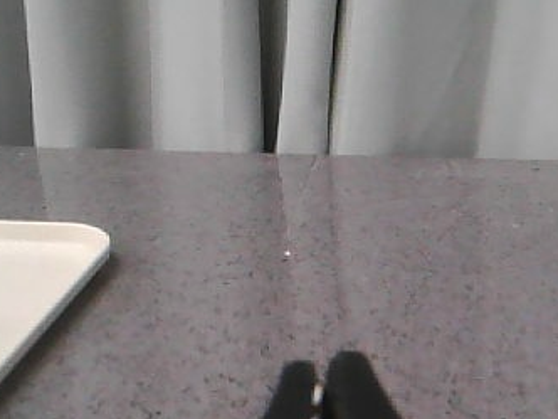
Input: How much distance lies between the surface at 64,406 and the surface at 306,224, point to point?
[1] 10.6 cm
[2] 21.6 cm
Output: [2]
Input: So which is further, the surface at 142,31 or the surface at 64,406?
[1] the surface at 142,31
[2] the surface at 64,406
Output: [1]
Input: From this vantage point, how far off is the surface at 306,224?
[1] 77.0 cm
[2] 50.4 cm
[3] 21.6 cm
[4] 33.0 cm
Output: [2]
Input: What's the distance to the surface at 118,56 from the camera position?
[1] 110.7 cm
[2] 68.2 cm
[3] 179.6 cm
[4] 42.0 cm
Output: [2]
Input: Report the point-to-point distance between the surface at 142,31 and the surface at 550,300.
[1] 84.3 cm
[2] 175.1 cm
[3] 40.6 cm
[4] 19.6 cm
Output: [3]
